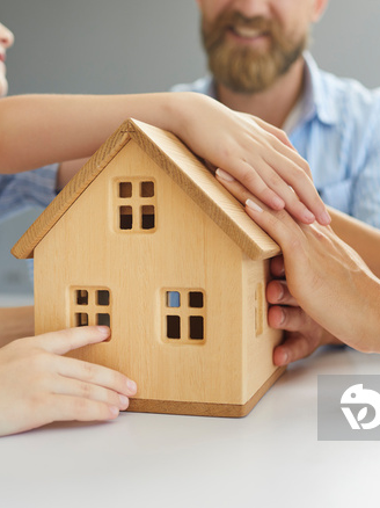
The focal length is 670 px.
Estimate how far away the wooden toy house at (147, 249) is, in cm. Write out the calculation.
Edge pixels: (59, 191), (276, 380)
Physical size: about 28.5 cm
Size in the image = sqrt((276 - 59)^2 + (380 - 191)^2) = 288 px
Depth = focal length * physical size / size in the image = 670 * 28.5 / 288 = 66.3 cm
